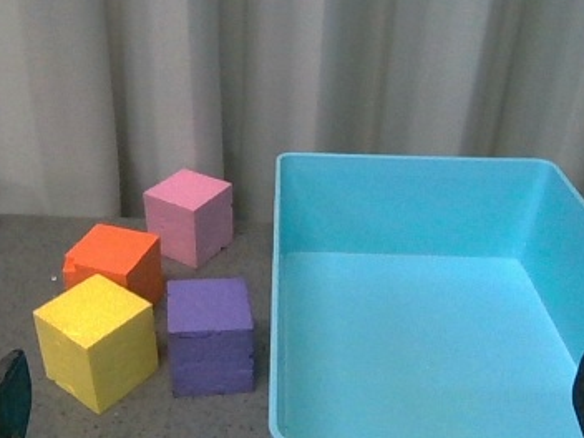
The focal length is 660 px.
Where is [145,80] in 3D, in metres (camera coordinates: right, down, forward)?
(-0.147, -0.138, 0.649)

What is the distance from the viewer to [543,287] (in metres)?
0.59

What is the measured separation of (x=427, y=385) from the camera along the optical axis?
48.9 cm

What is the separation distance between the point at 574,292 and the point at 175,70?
0.39 meters

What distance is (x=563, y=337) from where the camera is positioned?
1.772 feet

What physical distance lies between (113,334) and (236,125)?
31.9cm

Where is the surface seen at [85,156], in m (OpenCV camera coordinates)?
(-0.213, -0.064, 0.664)

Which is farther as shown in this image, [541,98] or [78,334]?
[541,98]

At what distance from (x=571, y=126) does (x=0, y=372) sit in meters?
0.66

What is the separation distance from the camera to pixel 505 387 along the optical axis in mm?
493

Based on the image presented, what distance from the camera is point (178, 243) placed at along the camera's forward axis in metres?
0.61

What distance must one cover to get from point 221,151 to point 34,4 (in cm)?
22.6

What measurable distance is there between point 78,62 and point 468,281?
0.42 metres

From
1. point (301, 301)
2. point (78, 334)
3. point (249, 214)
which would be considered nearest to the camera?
point (78, 334)

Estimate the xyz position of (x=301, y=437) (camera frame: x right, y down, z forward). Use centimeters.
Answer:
(0.5, 14.5, 44.0)

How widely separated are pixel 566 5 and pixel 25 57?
509 millimetres

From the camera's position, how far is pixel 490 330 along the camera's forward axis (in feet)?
1.80

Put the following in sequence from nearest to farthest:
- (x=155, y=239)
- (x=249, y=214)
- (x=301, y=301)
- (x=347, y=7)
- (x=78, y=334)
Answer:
(x=78, y=334) < (x=155, y=239) < (x=301, y=301) < (x=347, y=7) < (x=249, y=214)

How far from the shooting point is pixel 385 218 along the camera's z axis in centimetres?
62.2

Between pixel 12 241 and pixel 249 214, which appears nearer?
pixel 12 241

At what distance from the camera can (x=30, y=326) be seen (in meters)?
0.53

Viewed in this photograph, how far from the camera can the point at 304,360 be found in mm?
504

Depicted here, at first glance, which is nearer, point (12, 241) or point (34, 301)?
point (34, 301)
